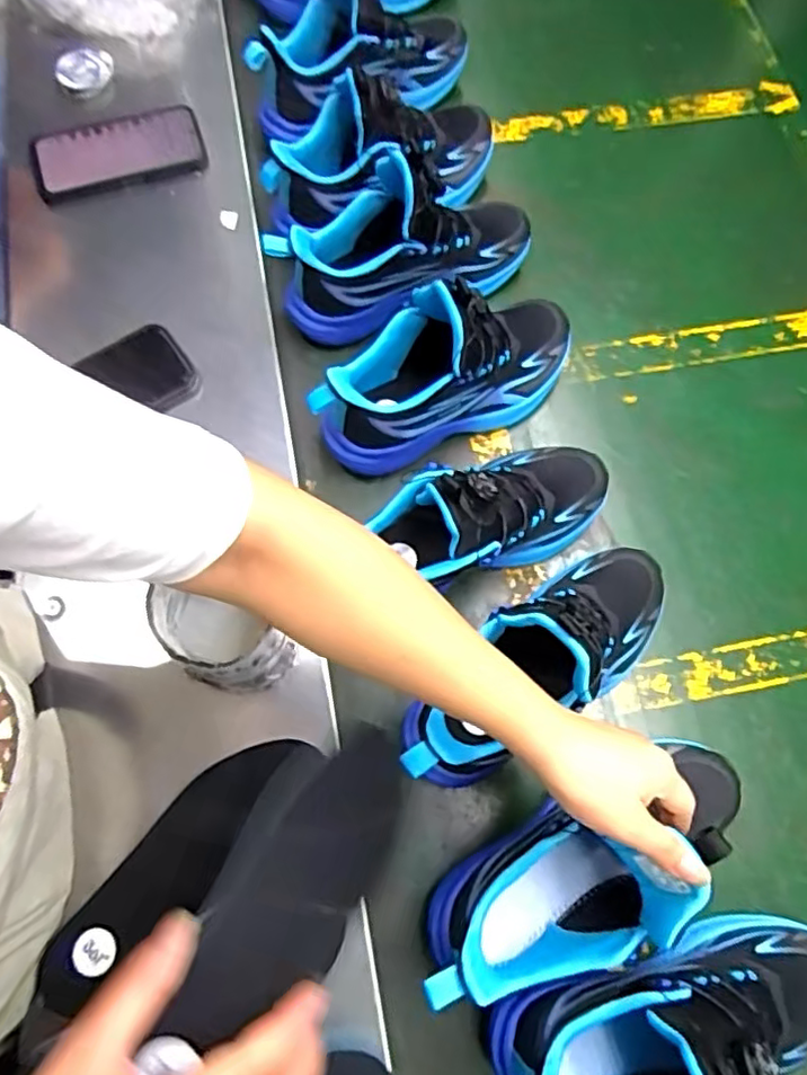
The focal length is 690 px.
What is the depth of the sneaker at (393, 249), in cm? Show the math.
Edges: (285, 306), (529, 219)
Physical span across the line of sight: about 23.1 cm
Apparent span = sqrt((529 - 285)^2 + (306 - 219)^2) = 259 px
Depth = focal length * physical span / apparent span = 690 * 23.1 / 259 = 61.5 cm
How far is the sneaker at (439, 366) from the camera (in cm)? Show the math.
Edges: (316, 414), (567, 316)
Physical span across the line of sight: about 22.5 cm
Apparent span = sqrt((567 - 316)^2 + (414 - 316)^2) = 269 px
Depth = focal length * physical span / apparent span = 690 * 22.5 / 269 = 57.7 cm
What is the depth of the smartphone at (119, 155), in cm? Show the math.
Edges: (35, 173), (201, 135)
Physical span across the line of sight: about 17.0 cm
Apparent span = sqrt((201 - 35)^2 + (173 - 135)^2) = 170 px
Depth = focal length * physical span / apparent span = 690 * 17.0 / 170 = 69.0 cm
